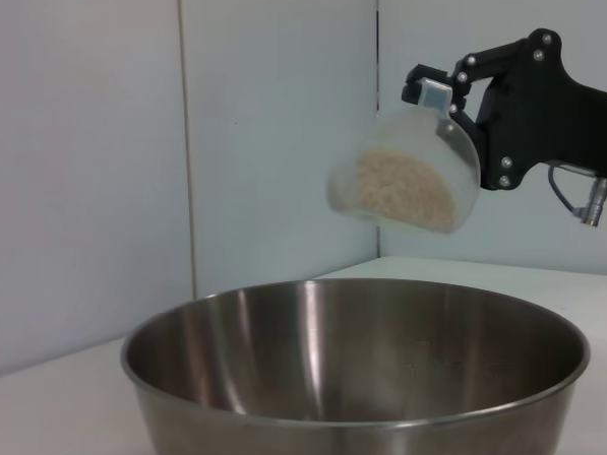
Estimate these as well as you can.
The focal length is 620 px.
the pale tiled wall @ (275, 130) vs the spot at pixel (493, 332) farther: pale tiled wall @ (275, 130)
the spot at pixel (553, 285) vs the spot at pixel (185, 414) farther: spot at pixel (553, 285)
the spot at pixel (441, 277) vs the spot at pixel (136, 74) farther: spot at pixel (441, 277)
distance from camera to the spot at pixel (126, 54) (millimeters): 592
